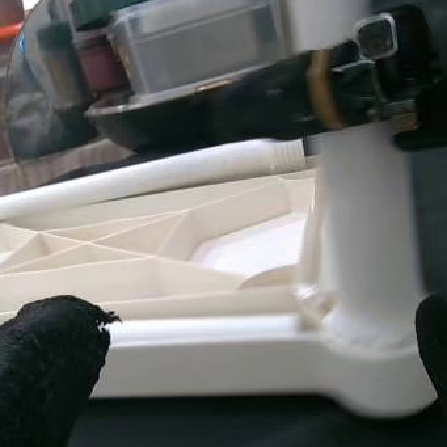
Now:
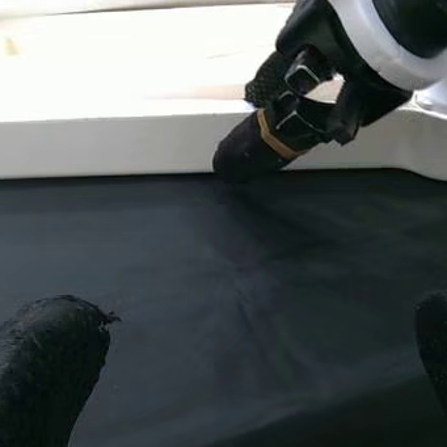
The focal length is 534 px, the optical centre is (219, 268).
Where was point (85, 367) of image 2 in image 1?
on the gripper
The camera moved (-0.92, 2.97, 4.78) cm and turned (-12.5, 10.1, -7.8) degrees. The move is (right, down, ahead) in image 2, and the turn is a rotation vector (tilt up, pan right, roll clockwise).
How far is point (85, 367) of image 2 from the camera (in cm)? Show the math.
In image 1: it moves with the camera, so can't triangulate
Depth ≈ 9.1 cm
